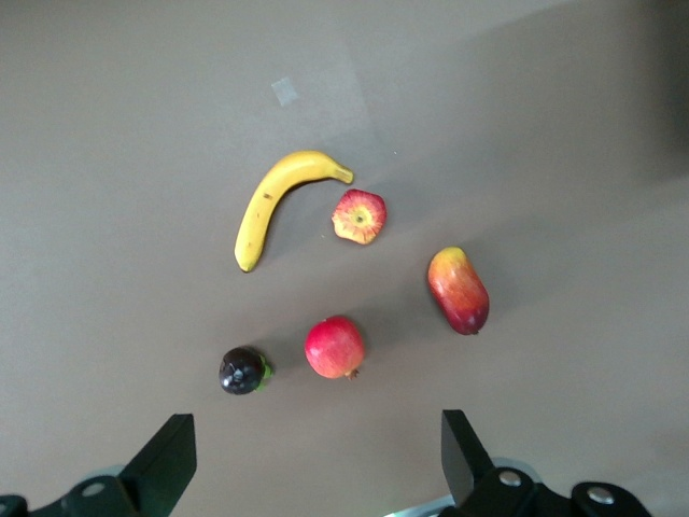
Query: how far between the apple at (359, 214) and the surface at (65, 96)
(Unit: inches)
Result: 16 inches
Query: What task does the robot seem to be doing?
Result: It seems to be getting ready to pick up pieces of fruit or produce from a flat surface.
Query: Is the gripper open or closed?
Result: It is open.
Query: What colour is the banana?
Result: The banana is yellow with a few small dark marks.
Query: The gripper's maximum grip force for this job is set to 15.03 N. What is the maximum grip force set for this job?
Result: The maximum grip force is set to 15.03 N.
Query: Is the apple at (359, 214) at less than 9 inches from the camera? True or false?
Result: False
